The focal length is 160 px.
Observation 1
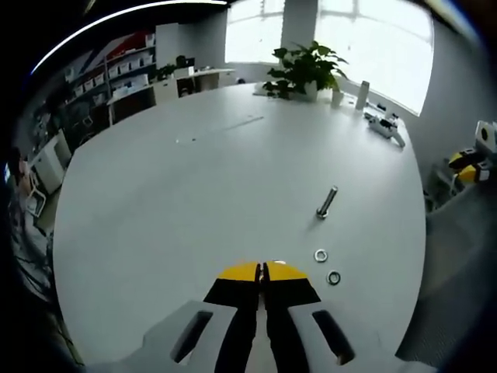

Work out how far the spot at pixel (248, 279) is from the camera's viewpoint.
0.081 meters.
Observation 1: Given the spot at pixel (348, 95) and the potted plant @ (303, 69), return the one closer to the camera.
The potted plant @ (303, 69).
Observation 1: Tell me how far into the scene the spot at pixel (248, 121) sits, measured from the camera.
0.492 meters.
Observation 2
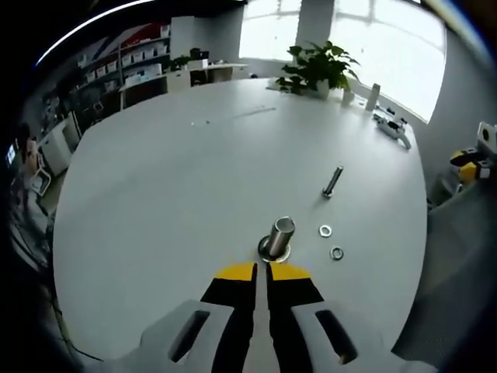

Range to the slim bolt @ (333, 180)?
0.229 meters.
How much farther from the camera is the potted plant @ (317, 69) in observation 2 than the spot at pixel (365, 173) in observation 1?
0.299 meters.
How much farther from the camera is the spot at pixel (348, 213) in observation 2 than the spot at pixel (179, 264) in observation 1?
0.055 meters.
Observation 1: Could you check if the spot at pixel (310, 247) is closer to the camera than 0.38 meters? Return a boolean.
True
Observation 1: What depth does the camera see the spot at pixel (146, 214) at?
0.226 meters.
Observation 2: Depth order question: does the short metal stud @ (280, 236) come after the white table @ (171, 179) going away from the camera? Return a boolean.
False
